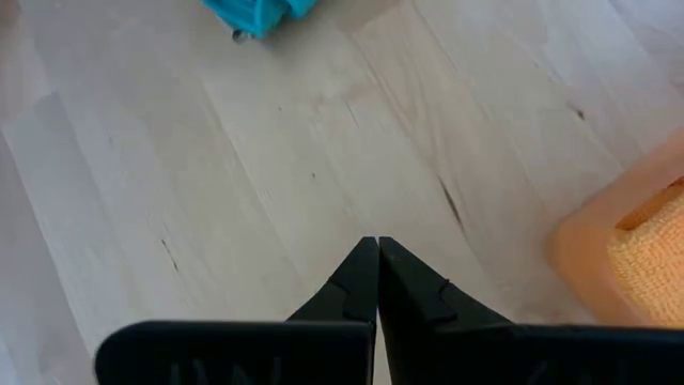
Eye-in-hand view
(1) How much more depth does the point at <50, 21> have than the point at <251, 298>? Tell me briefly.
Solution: 4.2 centimeters farther.
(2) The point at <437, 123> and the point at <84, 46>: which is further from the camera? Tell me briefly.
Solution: The point at <84, 46> sits farther back.
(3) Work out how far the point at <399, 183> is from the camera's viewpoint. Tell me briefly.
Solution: 20.0 centimeters from the camera.
